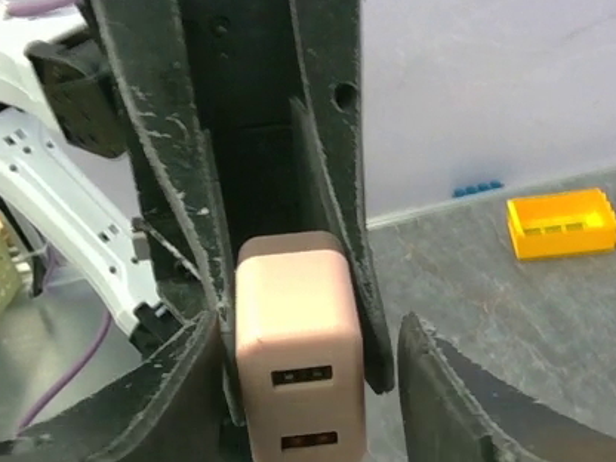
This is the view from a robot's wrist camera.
Q: Compared with point 227,58, is point 339,319 farther from the camera?
A: no
Q: does the camera sit more than 31 cm from point 425,317
A: yes
Q: Determine whether point 329,42 or point 169,388 is closer to the camera.
A: point 169,388
Q: Range to point 48,73?
A: about 32.7 cm
Q: Given 110 cm, is point 585,202 nearer the camera than that?
A: yes
